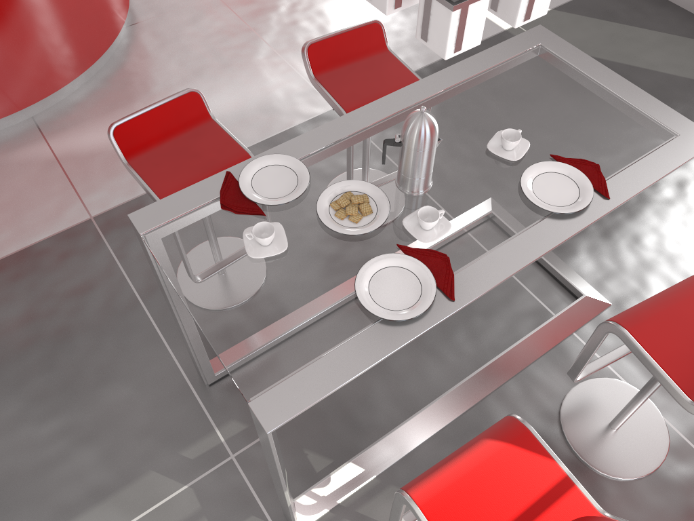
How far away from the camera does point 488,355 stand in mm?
2595

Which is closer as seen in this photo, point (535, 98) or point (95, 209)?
point (535, 98)

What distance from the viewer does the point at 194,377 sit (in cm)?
253

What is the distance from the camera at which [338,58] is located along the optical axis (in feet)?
8.50

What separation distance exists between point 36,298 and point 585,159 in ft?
7.88

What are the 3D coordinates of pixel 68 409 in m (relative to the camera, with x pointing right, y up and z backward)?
(-1.14, -0.61, -2.45)

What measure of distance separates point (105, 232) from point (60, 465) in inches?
45.7

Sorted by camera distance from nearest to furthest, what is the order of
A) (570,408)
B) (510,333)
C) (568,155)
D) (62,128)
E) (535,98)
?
(568,155), (535,98), (570,408), (510,333), (62,128)

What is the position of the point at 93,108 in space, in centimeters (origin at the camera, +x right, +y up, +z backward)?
(-150, 90, -356)

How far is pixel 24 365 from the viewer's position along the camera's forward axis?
8.41 ft

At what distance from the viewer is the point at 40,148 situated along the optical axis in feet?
11.0

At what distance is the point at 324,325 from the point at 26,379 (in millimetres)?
1664

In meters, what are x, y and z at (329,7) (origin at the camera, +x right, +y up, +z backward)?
(-0.13, 1.78, -4.22)

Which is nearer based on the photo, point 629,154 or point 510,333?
point 629,154

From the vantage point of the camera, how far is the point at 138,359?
2583 millimetres

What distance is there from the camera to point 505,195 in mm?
1797

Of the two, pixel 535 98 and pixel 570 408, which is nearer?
pixel 535 98

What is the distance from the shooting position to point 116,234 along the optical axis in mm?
2994

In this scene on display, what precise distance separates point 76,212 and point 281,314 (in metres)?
1.99

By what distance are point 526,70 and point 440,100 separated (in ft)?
1.20

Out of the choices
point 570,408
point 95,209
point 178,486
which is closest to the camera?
point 178,486

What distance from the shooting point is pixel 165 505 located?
223 cm

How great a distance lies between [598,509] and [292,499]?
1003 millimetres
